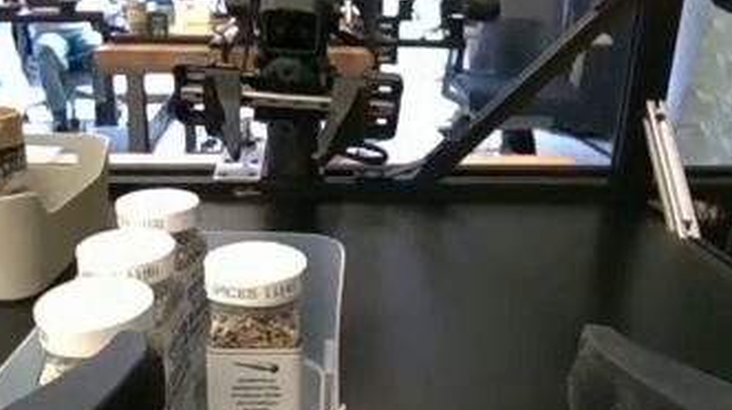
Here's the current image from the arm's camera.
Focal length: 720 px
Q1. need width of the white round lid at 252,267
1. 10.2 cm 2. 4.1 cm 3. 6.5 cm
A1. 2. 4.1 cm

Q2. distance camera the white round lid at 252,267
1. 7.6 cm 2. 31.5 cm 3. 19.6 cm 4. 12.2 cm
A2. 2. 31.5 cm

